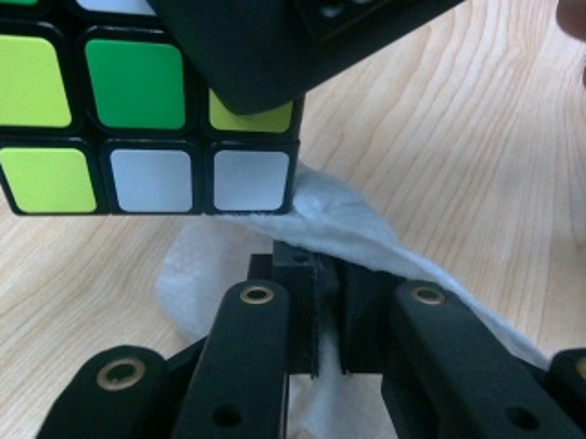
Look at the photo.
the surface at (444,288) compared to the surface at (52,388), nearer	surface at (444,288)
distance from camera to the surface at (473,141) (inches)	8.9
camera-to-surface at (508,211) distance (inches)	7.9
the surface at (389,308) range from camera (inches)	3.6
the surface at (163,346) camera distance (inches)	6.5
